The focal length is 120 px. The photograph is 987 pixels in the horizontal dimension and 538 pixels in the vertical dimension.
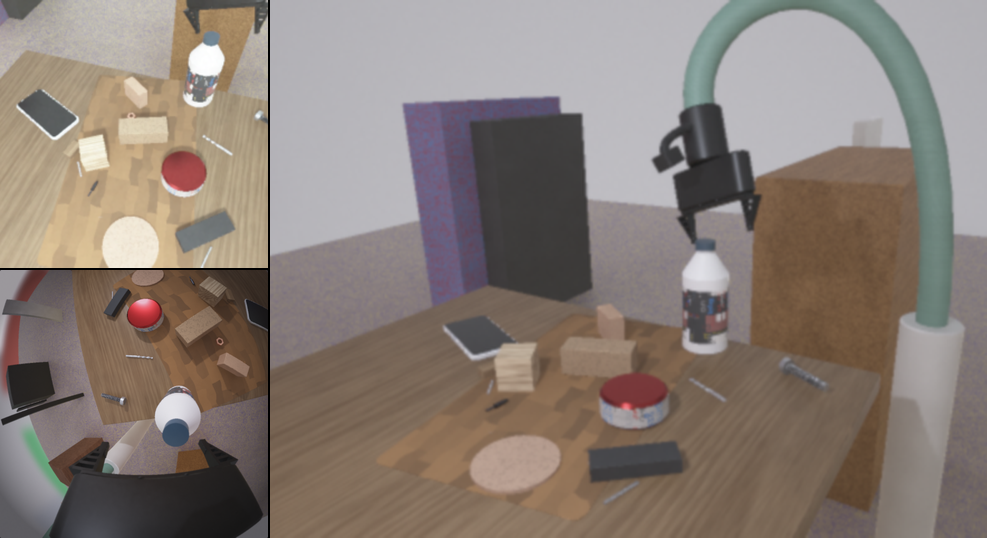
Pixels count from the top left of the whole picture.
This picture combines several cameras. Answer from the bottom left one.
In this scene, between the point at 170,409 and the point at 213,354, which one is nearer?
the point at 170,409

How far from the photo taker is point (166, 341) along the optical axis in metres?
0.24

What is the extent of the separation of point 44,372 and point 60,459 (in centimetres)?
148.3

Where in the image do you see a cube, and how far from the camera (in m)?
(208, 296), 0.144 m

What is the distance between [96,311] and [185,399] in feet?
1.22

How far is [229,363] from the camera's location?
0.16 m

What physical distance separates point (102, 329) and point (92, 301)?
14.0 centimetres

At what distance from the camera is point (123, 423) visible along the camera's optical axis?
134.1cm

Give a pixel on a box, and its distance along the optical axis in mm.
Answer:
[233,365], 159 mm

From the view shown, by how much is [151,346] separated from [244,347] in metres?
0.24

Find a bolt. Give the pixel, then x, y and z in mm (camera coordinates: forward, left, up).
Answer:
[121, 400], at (302, 32, 9)

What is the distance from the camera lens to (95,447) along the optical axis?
4.554 ft

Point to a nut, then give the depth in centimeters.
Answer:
(220, 340), 18.6 centimeters

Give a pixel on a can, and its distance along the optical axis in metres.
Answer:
(145, 315), 0.208 metres

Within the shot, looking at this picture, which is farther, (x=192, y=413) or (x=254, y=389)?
(x=254, y=389)

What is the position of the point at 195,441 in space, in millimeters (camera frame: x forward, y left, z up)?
(1065, -640, -391)

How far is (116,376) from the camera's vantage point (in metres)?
0.32

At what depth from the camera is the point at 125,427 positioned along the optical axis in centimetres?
134.6

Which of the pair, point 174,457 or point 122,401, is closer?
point 122,401

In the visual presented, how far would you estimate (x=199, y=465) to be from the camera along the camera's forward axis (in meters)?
0.83

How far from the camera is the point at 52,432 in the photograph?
7.293 ft

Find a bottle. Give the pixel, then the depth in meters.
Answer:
[177, 410], 0.138 meters

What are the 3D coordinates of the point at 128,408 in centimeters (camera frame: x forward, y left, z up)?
(32.6, 1.5, -1.3)
